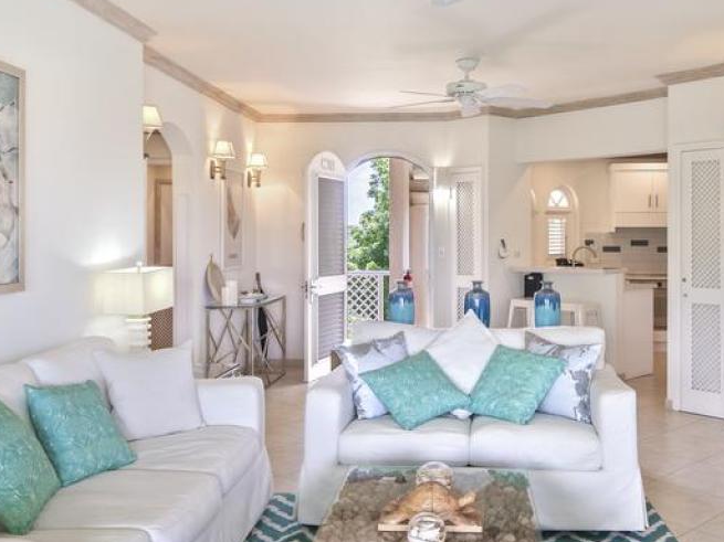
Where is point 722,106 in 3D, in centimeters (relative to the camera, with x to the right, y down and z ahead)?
(260, -118, 485)

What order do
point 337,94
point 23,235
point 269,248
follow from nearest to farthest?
1. point 23,235
2. point 337,94
3. point 269,248

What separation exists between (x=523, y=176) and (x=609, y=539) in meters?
4.52

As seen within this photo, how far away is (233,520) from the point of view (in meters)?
3.12

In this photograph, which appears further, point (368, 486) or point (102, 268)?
point (102, 268)

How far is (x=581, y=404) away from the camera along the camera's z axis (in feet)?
10.9

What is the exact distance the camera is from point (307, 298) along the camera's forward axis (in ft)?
21.1

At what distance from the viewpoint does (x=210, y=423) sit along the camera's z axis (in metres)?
3.45

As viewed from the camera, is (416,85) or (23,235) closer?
(23,235)

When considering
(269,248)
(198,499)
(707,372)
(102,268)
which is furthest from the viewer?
(269,248)

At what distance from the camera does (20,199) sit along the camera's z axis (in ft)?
11.3

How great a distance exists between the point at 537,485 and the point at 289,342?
475 centimetres

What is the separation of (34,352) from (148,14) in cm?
191

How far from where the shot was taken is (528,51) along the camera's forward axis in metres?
4.64

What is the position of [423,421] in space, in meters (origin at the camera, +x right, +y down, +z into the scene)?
(0.32, 0.69, 3.39)

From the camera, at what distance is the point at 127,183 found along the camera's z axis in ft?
14.5

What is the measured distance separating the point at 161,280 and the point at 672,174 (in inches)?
144

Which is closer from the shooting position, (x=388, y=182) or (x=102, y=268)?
(x=102, y=268)

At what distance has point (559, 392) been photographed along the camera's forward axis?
3421mm

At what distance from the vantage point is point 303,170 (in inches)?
288

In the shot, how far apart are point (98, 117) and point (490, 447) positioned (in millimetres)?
2660

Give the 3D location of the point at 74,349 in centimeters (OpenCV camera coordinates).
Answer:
(-119, 33, 339)

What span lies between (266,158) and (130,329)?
11.1 ft
